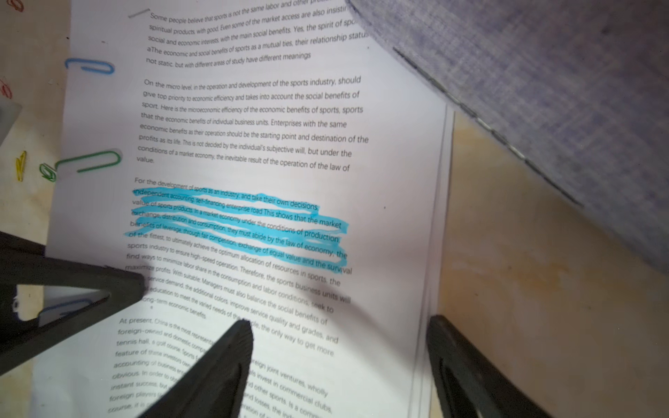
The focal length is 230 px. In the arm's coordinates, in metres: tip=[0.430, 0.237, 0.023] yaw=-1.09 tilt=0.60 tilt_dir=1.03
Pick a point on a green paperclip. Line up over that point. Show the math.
Green paperclip: at (91, 161)
Where the gripper would land: (350, 322)
Error right in the picture ≈ -0.195 m
Error up in the picture ≈ 0.083 m
Picture right, in the arm's axes = (cos(yaw), sin(yaw)) = (cos(-1.09), sin(-1.09)) = (0.462, -0.887)
Picture up, in the arm's axes = (-sin(yaw), cos(yaw)) = (0.887, 0.462)
Move = error right * picture right + error up * picture up = -0.195 * (0.462, -0.887) + 0.083 * (0.887, 0.462) = (-0.016, 0.211) m
Goal = tip + move = (0.430, 0.237) + (-0.016, 0.211) = (0.414, 0.448) m
Length of the move = sqrt((-0.016)^2 + 0.211^2) = 0.212 m
Lined up to begin with (within 0.02 m)? 0.212 >= 0.02, so no
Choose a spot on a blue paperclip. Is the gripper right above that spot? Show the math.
Blue paperclip: at (91, 69)
Where the gripper would land: (350, 322)
Error right in the picture ≈ -0.194 m
Error up in the picture ≈ 0.145 m
Picture right, in the arm's axes = (cos(yaw), sin(yaw)) = (cos(-1.09), sin(-1.09)) = (0.462, -0.887)
Picture up, in the arm's axes = (-sin(yaw), cos(yaw)) = (0.887, 0.462)
Move = error right * picture right + error up * picture up = -0.194 * (0.462, -0.887) + 0.145 * (0.887, 0.462) = (0.039, 0.239) m
Goal = tip + move = (0.430, 0.237) + (0.039, 0.239) = (0.469, 0.476) m
Length of the move = sqrt(0.039^2 + 0.239^2) = 0.242 m
Lined up (within 0.02 m)? 0.242 >= 0.02, so no
